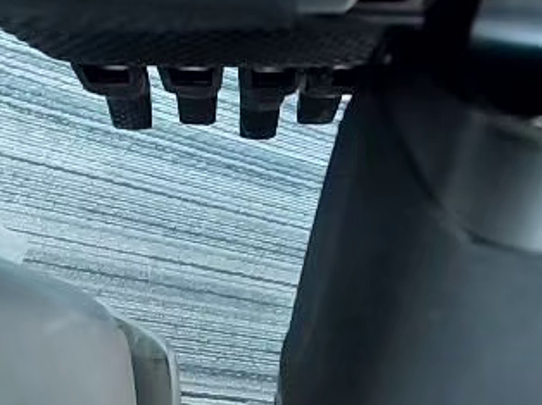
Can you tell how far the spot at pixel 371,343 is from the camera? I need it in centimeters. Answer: 5.4
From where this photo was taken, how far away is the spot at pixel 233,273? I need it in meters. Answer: 0.514
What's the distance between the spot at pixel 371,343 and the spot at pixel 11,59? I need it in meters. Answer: 0.499
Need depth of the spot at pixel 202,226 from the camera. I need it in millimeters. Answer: 510
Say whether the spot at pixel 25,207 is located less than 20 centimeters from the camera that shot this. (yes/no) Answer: no
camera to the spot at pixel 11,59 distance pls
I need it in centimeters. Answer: 46.1
